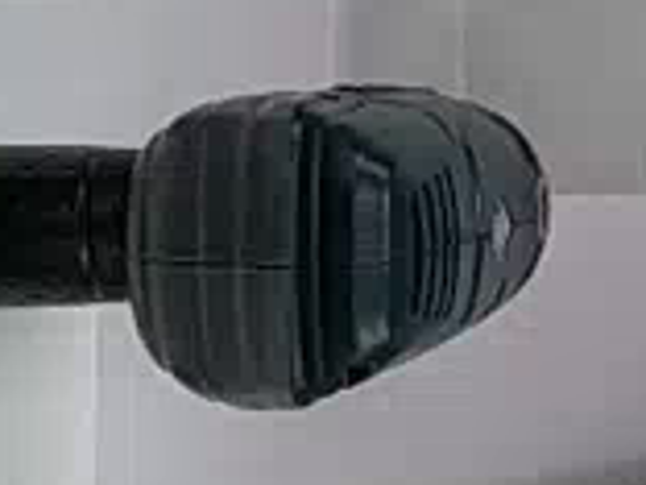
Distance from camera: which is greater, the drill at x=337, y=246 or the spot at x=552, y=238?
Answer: the spot at x=552, y=238
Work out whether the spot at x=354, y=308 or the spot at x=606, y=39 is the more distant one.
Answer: the spot at x=606, y=39
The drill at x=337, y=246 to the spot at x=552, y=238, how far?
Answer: about 0.281 metres
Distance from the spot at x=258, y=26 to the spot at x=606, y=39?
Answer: about 0.451 metres
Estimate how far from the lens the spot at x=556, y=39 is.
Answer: about 0.961 metres
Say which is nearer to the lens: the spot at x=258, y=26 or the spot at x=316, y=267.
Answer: the spot at x=316, y=267
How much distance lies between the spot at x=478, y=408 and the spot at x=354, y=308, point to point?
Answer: about 0.276 metres
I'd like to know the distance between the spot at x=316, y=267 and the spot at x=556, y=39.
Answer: about 0.915 metres
